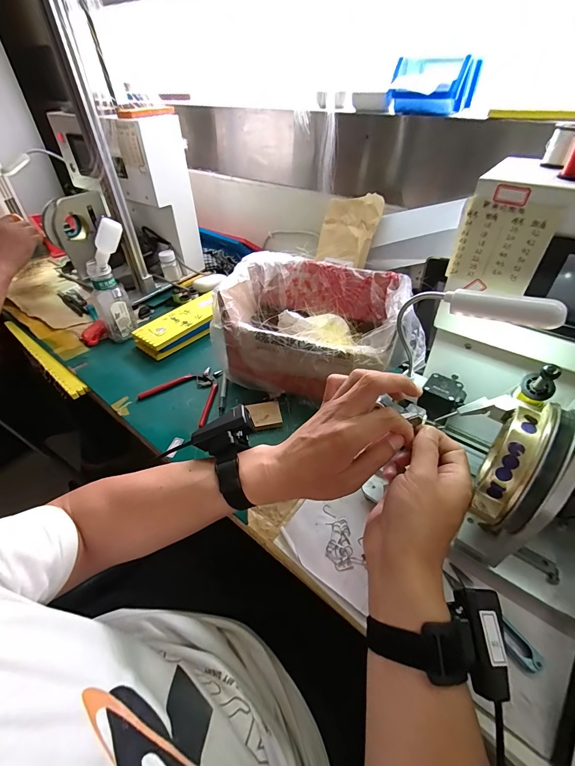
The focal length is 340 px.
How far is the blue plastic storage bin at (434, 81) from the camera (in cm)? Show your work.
Edges: (390, 85), (477, 85)
Actual span ≈ 15.9 cm
Span in pixels = 477 - 390 = 87 px
Distance from the camera = focal length × actual span / span in pixels = 340 × 15.9 / 87 = 62.1 cm
